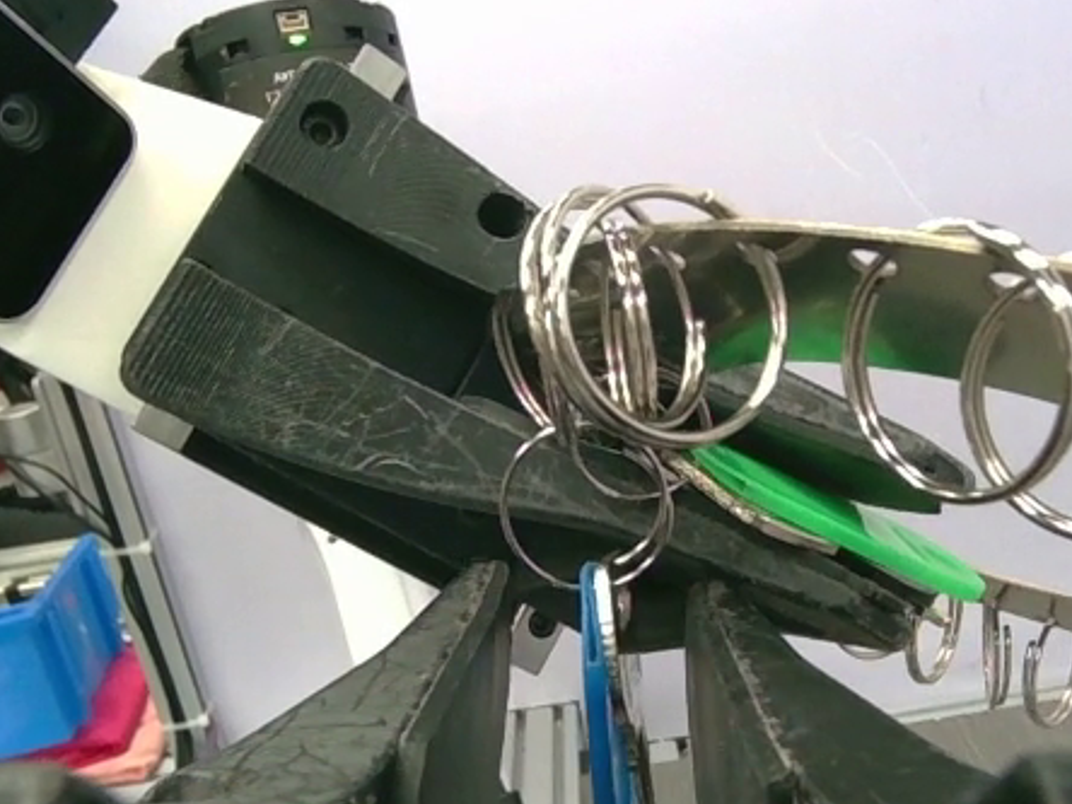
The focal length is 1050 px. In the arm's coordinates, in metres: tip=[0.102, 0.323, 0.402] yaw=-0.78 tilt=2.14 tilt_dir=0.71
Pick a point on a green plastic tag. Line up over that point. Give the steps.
Green plastic tag: at (865, 532)
Going straight down, the gripper lands at: (594, 598)
Error right in the image: about 0.037 m
Error up in the image: about -0.013 m (as if seen from straight overhead; perspective puts the point's pixel above the landing spot)
Image right, in the arm's axes = (cos(yaw), sin(yaw)) = (cos(-0.78), sin(-0.78)) = (0.711, -0.703)
Image up, in the arm's axes = (-sin(yaw), cos(yaw)) = (0.703, 0.711)
Move = error right * image right + error up * image up = 0.037 * (0.711, -0.703) + (-0.013) * (0.703, 0.711) = (0.017, -0.035) m
New position = tip + move = (0.102, 0.323) + (0.017, -0.035) = (0.119, 0.288) m
Distance to move = sqrt(0.017^2 + (-0.035)^2) = 0.039 m
Lined up before the move (within 0.02 m)? 0.039 >= 0.02, so no
